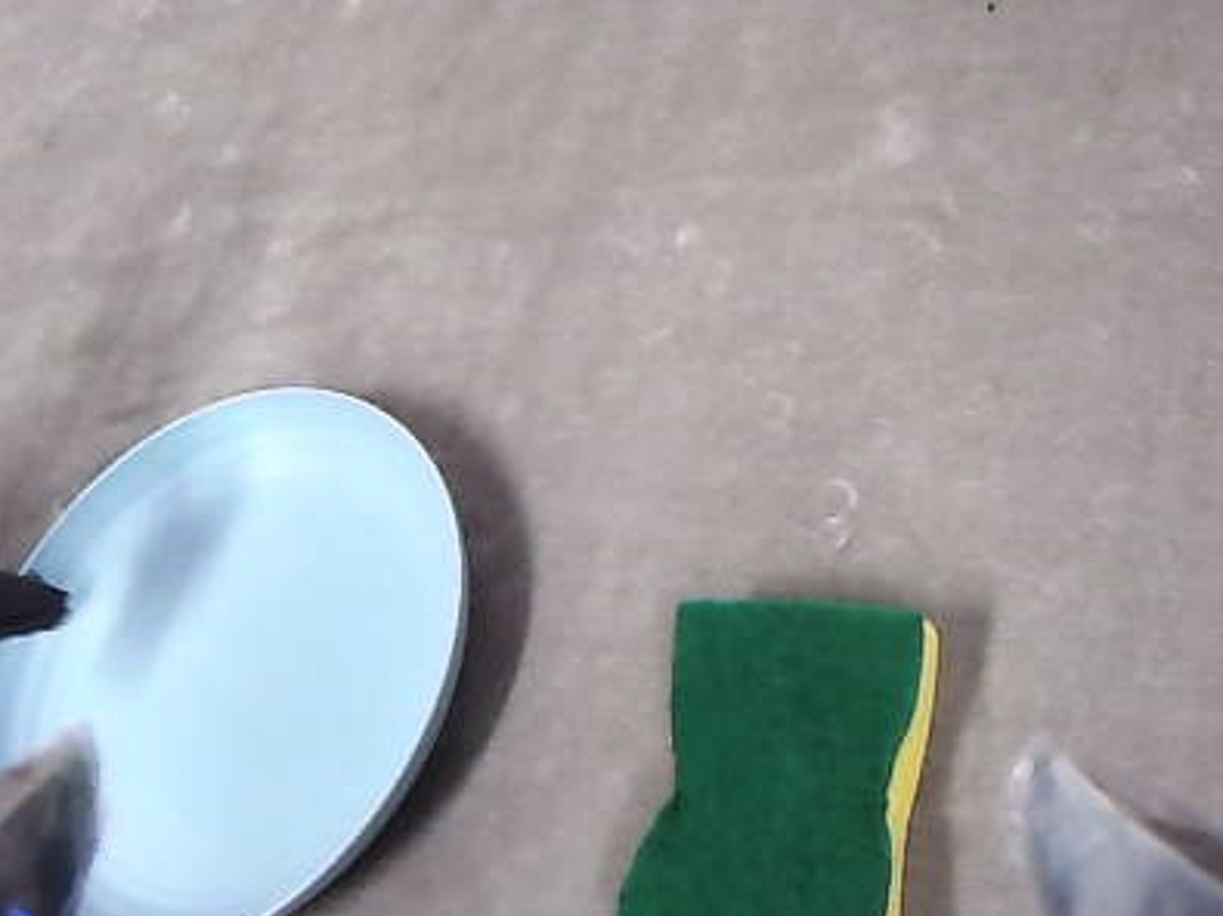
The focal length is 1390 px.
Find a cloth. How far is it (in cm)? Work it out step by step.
Position in the image: (784, 809)
Edges: (672, 785), (909, 833)
Apparent size = √((909 − 672)² + (833 − 785)²) = 242 px
Physical size ≈ 6.1 cm
Distance = focal length × physical size ÷ apparent size = 1390 × 6.1 ÷ 242 = 35.0 cm
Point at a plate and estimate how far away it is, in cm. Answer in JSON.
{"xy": [246, 654], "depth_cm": 47.6}
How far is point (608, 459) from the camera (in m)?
0.451
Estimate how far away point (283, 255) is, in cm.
57.0
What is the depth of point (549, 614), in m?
0.434
